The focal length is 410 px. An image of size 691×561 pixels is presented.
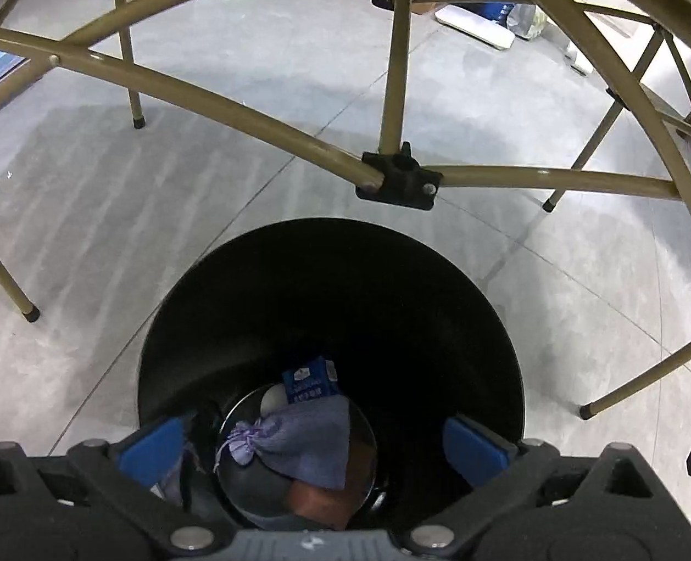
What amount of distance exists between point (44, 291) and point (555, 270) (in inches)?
32.75

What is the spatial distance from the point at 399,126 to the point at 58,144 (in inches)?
28.29

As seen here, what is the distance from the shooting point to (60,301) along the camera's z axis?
468 mm

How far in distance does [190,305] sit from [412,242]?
14.4cm

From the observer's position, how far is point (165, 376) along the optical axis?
224 millimetres

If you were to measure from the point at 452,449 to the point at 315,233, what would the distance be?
0.173 meters

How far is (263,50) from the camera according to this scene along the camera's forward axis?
908 millimetres

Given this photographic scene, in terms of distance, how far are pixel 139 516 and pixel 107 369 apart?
1.512ft

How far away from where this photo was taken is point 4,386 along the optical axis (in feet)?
1.264

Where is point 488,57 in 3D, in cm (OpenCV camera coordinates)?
(48.8, -75.5, 117.5)

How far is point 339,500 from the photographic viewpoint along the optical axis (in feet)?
1.292

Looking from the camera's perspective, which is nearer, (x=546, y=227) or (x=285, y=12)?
(x=546, y=227)

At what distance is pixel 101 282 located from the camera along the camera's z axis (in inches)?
19.50

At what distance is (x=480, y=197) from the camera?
73.1cm

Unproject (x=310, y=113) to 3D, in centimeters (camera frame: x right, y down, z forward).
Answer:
(-6.5, -33.7, 77.6)

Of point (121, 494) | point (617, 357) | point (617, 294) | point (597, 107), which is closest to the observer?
point (121, 494)

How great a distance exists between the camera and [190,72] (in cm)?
80.9

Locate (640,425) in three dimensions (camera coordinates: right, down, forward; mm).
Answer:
(515, 231, 540)

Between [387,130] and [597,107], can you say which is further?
[597,107]

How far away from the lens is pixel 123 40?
51.2 cm

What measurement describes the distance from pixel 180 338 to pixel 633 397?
70.9cm

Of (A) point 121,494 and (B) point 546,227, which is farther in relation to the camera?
(B) point 546,227

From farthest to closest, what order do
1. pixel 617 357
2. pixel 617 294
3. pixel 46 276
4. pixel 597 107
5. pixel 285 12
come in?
pixel 597 107 → pixel 285 12 → pixel 617 294 → pixel 617 357 → pixel 46 276
